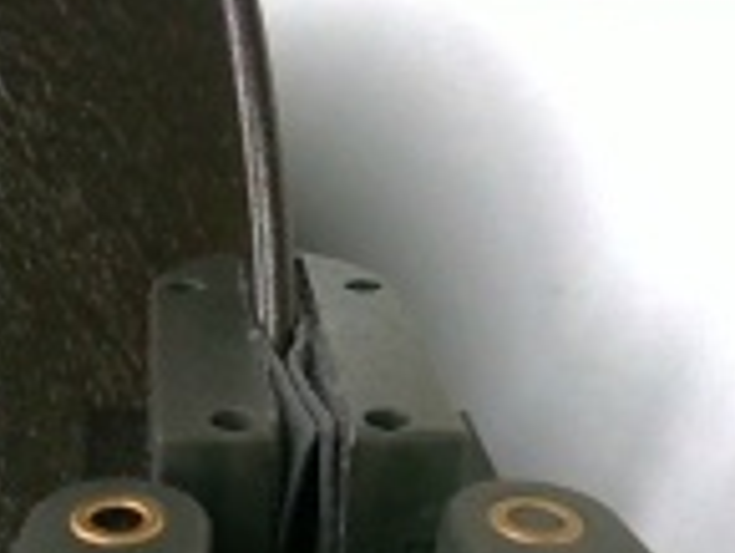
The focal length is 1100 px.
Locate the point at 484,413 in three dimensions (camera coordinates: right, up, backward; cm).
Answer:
(1.6, -1.9, -15.6)

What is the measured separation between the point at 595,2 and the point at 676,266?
0.134ft

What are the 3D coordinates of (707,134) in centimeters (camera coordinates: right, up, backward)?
(4.0, 1.7, -14.3)

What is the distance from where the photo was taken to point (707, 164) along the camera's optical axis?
142mm

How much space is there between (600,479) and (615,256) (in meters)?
0.028

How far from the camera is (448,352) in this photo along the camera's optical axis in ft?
0.535

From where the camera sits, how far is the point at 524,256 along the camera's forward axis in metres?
0.158

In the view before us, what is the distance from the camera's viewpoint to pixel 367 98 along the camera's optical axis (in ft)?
0.620

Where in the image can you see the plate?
(98,220)

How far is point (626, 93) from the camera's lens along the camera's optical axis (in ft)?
0.500

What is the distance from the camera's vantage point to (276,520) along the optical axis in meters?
0.088

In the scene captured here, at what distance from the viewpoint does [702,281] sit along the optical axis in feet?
0.453

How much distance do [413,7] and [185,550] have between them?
13.0 cm

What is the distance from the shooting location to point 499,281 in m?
0.160

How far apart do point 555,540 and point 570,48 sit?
0.098 metres
